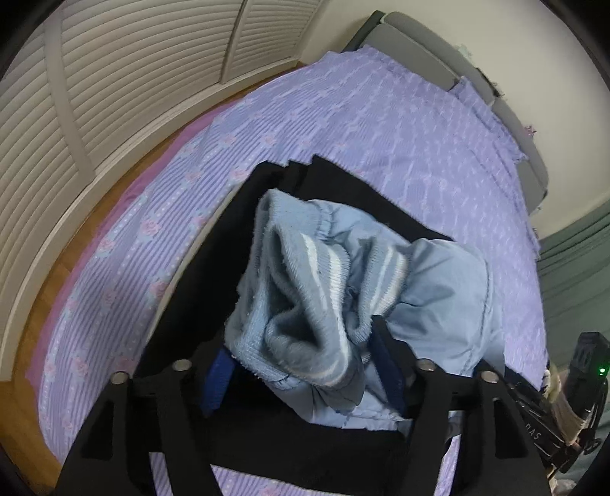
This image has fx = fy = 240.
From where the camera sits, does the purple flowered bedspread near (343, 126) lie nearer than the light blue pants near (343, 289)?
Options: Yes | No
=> No
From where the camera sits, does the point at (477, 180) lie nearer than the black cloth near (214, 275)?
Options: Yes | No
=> No
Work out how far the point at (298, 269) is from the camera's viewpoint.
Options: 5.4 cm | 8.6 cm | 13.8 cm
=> 8.6 cm
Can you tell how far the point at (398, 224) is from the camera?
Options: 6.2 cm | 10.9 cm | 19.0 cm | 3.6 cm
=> 19.0 cm
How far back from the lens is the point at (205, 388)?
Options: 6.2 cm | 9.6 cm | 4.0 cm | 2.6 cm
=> 6.2 cm
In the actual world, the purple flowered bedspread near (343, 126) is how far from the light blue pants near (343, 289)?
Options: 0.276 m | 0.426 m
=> 0.426 m
